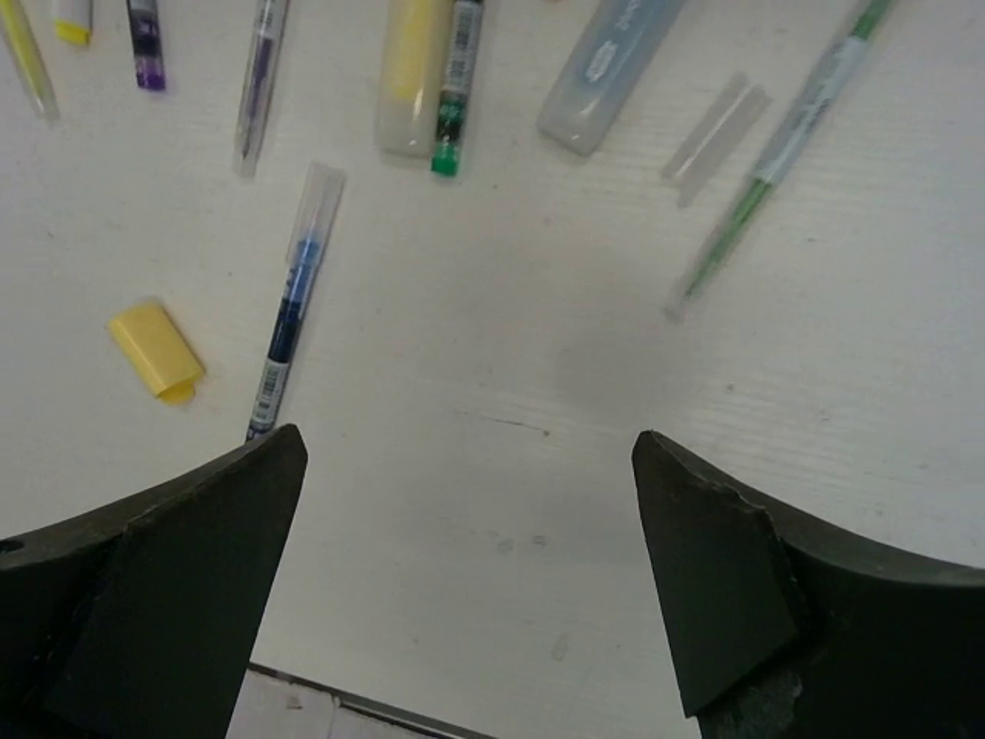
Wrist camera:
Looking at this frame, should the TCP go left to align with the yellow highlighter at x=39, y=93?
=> yes
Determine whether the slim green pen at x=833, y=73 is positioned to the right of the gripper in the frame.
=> yes
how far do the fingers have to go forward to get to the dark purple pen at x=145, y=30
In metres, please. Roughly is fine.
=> about 0.18 metres
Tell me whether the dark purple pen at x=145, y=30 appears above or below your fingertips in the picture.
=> above
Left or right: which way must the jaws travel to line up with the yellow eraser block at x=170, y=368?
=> left
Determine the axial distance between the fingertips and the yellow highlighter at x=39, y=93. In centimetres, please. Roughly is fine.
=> about 18 centimetres
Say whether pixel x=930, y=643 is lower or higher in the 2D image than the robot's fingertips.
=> lower
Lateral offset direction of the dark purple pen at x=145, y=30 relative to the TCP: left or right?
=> left
